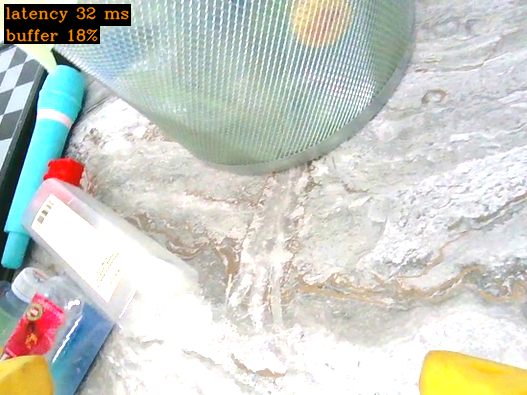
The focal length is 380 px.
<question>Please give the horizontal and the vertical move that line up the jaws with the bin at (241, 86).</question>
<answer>0.004 meters right; 0.057 meters up</answer>
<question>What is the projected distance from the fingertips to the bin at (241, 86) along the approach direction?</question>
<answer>~0.139 meters</answer>
